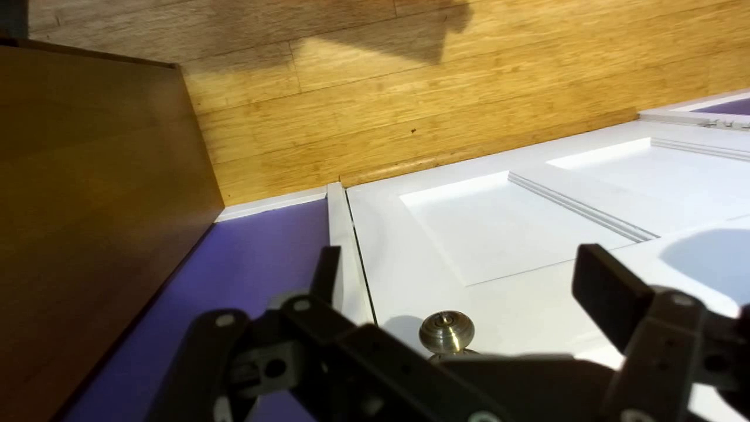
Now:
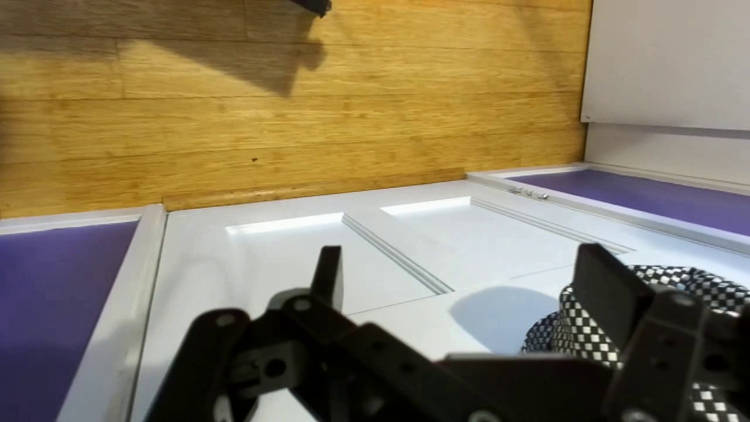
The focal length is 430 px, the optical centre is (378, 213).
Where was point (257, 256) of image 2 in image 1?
[436, 219]
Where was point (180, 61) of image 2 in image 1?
[341, 49]
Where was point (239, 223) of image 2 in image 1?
[409, 192]
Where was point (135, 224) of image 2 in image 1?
[324, 201]
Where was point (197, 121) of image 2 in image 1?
[360, 103]
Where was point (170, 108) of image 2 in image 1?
[337, 95]
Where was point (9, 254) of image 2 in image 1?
[241, 233]
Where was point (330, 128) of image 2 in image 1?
[483, 87]
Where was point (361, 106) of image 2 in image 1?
[513, 60]
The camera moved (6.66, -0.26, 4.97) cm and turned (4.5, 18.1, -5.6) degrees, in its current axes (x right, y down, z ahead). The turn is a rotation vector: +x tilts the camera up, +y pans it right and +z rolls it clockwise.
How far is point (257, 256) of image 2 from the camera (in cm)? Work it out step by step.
Same point in image 1: (436, 219)
Lens distortion: small
With the camera's turn undone = (436, 219) rotated by (-4.5, -18.1, 5.6) degrees = (296, 252)
Parallax in x = 296 - 257 = 39 px
Pixels from centre = 296 - 378 = -82 px
Depth = (focal length * move right - pixels from centre * move ahead) / parallax = (430 * 6.66 - (-82) * 4.97) / 39 = (2863.8 - (-407.54)) / 39 = 3271.34 / 39 = 83.9 cm
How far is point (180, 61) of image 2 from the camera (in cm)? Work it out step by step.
Same point in image 1: (341, 49)
Lens distortion: small
With the camera's turn undone = (341, 49) rotated by (-4.5, -18.1, 5.6) degrees = (215, 66)
Parallax in x = 215 - 180 = 35 px
Pixels from centre = 215 - 378 = -163 px
Depth = (focal length * move right - pixels from centre * move ahead) / parallax = (430 * 6.66 - (-163) * 4.97) / 35 = (2863.8 - (-810.11)) / 35 = 3673.91 / 35 = 105.0 cm
